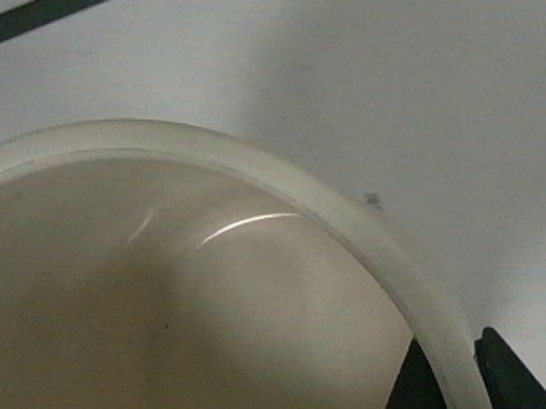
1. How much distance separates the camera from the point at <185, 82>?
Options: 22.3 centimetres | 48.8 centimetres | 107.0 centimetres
22.3 centimetres
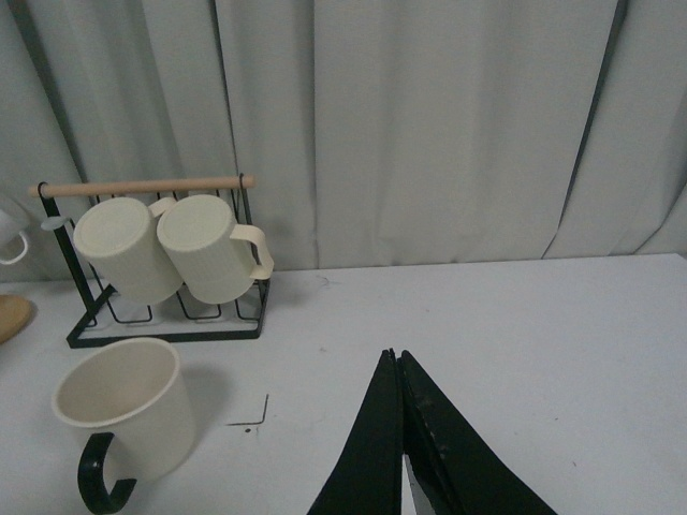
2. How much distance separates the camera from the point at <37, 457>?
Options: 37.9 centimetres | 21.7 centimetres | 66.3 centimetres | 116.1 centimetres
37.9 centimetres
